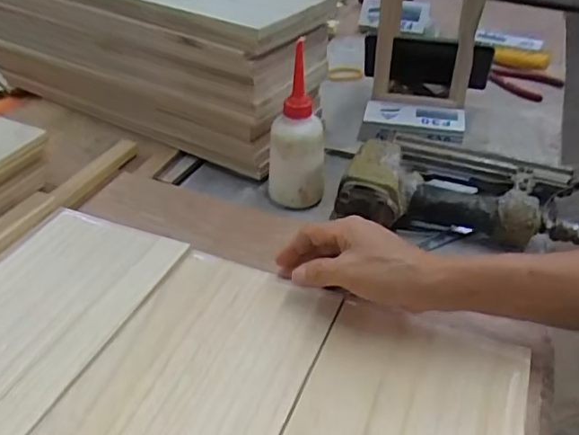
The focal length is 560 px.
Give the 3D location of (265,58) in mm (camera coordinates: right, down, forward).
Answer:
(-25, -160, 563)

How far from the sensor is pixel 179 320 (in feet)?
1.516

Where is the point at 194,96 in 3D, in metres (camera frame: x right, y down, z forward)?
(-0.106, -0.135, 0.623)

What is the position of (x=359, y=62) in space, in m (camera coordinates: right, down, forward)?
(0.127, -0.282, 1.010)

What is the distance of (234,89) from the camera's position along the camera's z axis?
0.581m

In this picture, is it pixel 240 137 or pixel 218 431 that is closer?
pixel 218 431

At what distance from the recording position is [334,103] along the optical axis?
2.767ft

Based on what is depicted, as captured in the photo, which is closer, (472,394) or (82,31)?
(472,394)

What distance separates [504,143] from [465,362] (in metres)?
0.385

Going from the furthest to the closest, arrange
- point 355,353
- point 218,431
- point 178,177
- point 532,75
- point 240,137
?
1. point 532,75
2. point 178,177
3. point 240,137
4. point 355,353
5. point 218,431

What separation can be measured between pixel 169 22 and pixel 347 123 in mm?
318

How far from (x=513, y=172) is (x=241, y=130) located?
30.1 cm

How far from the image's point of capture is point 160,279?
49.5cm

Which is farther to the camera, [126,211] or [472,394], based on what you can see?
[126,211]

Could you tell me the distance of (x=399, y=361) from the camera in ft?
1.416

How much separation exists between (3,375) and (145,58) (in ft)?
1.249

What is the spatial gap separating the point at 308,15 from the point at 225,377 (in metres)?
0.372

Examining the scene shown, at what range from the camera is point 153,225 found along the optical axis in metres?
0.559

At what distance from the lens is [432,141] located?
66.1cm

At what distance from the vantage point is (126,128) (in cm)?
72.9

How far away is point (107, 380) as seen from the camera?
41.4 centimetres

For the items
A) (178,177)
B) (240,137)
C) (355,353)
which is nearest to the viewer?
(355,353)

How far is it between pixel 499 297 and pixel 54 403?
1.066 ft
